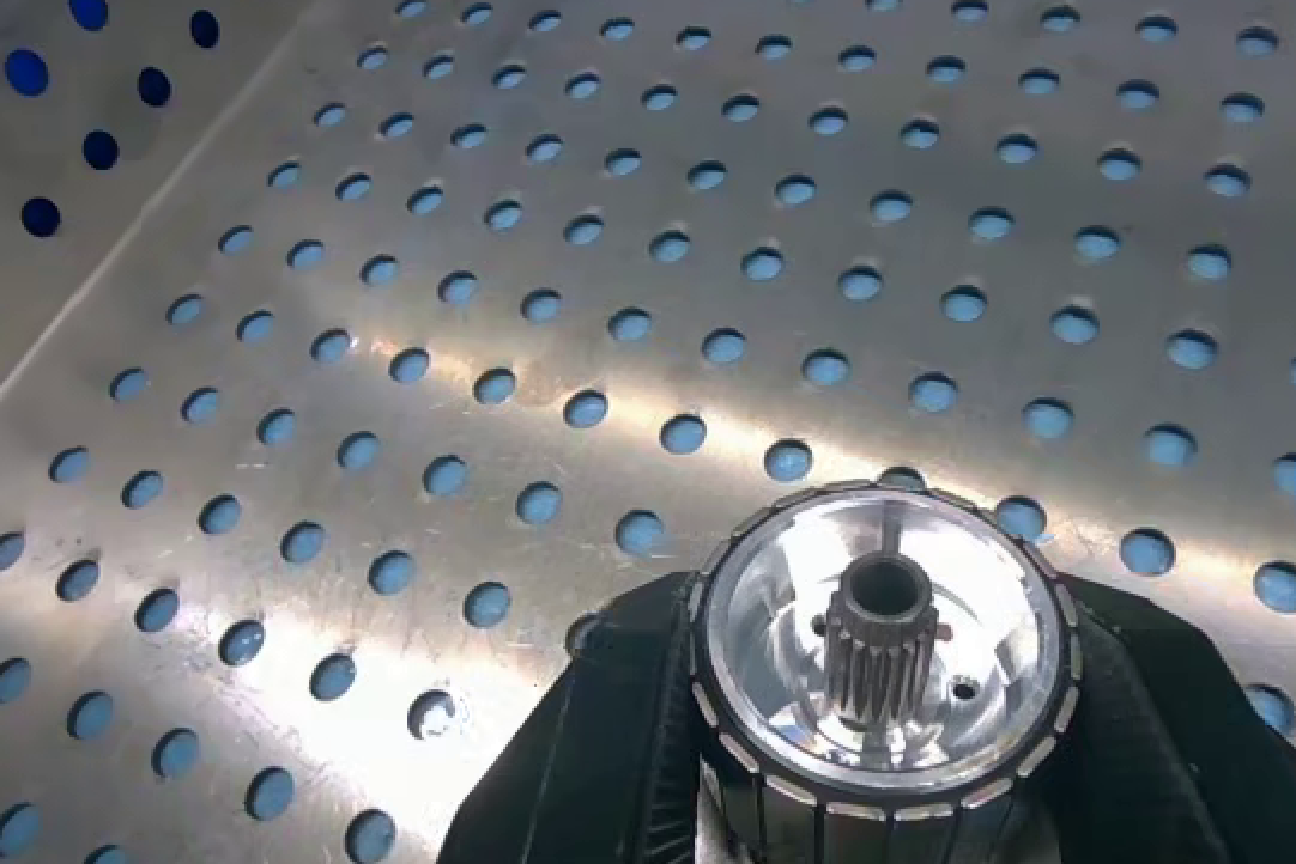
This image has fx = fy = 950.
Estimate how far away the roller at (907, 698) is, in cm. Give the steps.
Actual size ≈ 3.3 cm
Edges: (695, 698), (1072, 698)
Apparent size = 1072 − 695 = 377 px
Depth = focal length × actual size / apparent size = 950 × 3.3 / 377 = 8.3 cm
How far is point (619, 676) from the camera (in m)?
0.078
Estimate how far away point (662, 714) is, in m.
0.073
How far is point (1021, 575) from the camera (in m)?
0.086
